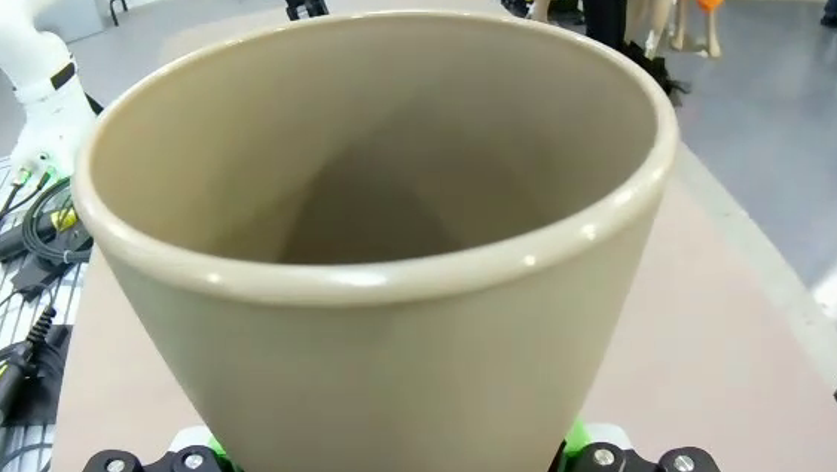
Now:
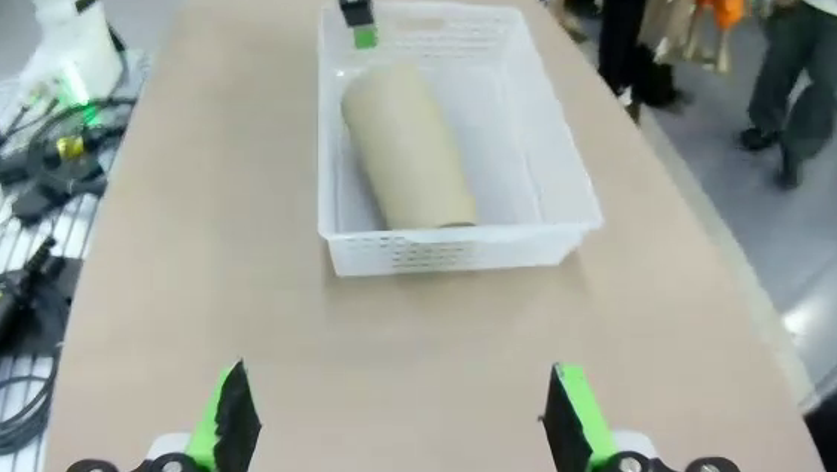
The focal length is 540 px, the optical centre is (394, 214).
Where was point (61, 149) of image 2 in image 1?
[55, 222]
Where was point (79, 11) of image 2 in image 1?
[56, 86]
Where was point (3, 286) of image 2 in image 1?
[9, 358]
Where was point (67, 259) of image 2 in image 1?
[68, 327]
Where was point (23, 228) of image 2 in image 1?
[25, 302]
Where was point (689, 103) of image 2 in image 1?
[686, 92]
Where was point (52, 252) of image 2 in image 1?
[54, 321]
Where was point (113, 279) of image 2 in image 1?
[101, 337]
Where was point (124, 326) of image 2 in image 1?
[113, 381]
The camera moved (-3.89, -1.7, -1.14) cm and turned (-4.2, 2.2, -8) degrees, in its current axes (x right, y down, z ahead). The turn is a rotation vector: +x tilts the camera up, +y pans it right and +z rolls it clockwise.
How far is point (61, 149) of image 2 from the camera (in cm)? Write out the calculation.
Same point in image 1: (55, 222)
Lens distortion: too large to triangulate
Depth ≈ 70.1 cm
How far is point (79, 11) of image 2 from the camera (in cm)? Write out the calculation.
Same point in image 1: (56, 86)
Lens distortion: too large to triangulate
Depth ≈ 69.2 cm
